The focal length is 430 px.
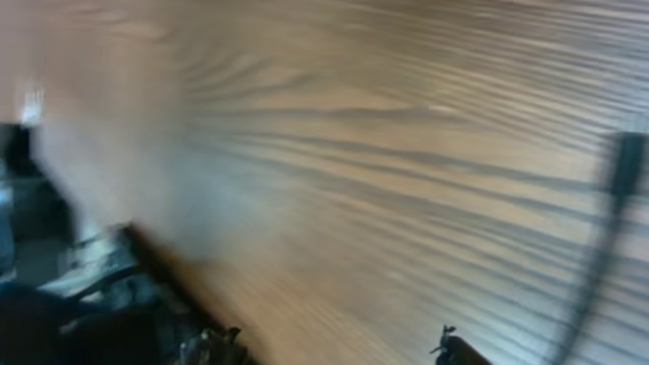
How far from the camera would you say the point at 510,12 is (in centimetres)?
16.4

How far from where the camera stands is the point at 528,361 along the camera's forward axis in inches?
6.54

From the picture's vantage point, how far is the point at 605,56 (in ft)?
0.466

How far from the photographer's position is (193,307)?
13.67 inches

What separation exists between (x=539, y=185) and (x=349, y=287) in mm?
116

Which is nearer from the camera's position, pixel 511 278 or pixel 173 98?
pixel 511 278

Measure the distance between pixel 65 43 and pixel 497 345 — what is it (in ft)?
2.034

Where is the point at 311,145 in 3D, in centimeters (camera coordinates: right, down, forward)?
(-0.7, -2.1, 24.9)

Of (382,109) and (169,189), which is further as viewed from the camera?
(169,189)

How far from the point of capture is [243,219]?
0.306 meters

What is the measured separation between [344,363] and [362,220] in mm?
86

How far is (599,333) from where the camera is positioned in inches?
5.81

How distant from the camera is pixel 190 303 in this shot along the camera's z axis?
35.0cm

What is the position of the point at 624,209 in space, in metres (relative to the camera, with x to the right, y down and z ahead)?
(0.101, 0.009, 0.140)

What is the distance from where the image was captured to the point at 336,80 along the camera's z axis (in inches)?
9.12

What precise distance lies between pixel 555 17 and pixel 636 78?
0.035 meters

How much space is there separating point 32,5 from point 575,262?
801 mm

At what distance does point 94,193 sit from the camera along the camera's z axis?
21.24 inches

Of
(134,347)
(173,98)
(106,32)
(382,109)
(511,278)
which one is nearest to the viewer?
(511,278)

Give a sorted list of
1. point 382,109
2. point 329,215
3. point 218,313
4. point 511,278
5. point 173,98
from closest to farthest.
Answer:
point 511,278 → point 382,109 → point 329,215 → point 218,313 → point 173,98

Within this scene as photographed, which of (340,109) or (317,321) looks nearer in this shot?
(340,109)

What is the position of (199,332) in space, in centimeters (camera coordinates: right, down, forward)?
(-9.6, 11.6, 33.0)

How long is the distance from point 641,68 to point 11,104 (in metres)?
0.840
